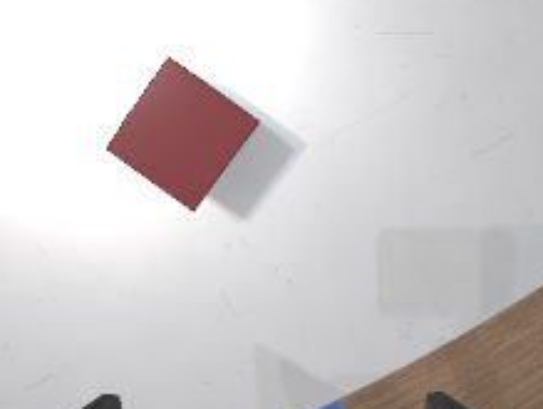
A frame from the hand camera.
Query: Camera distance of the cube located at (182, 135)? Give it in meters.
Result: About 0.18 meters
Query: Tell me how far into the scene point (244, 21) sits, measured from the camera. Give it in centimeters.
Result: About 21 centimeters
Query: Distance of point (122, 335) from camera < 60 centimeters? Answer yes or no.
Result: Yes
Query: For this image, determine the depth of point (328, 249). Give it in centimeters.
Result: About 24 centimeters
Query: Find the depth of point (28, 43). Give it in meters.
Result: About 0.21 meters
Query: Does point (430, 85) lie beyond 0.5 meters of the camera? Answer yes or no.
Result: No
